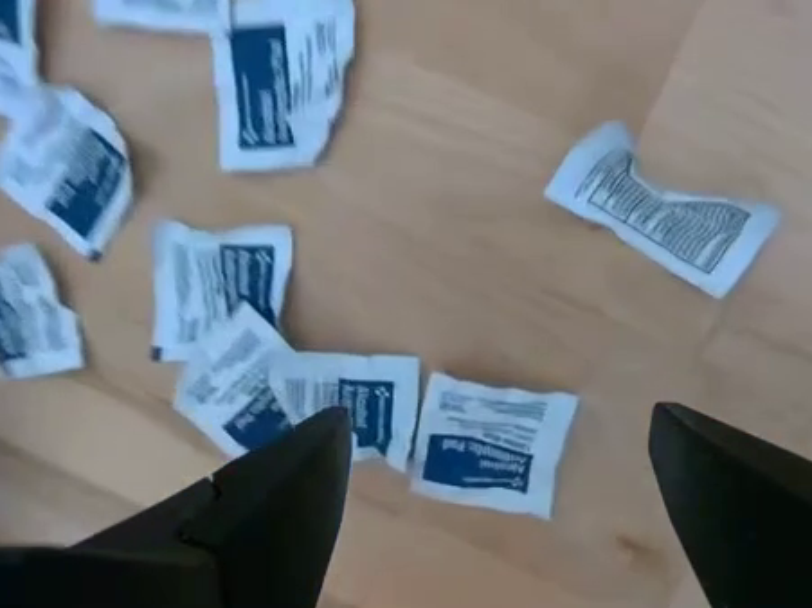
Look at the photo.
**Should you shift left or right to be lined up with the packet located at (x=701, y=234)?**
right

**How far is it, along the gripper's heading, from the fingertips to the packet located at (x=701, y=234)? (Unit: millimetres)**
74 millimetres

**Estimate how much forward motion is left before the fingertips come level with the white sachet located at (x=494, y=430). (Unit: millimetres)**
75 millimetres

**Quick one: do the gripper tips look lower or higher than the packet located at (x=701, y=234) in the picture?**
lower

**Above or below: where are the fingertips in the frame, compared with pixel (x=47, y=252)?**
below

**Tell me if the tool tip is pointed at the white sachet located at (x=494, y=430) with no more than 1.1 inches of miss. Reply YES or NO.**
NO

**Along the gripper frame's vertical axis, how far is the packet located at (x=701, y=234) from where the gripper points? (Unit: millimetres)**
up 21 millimetres

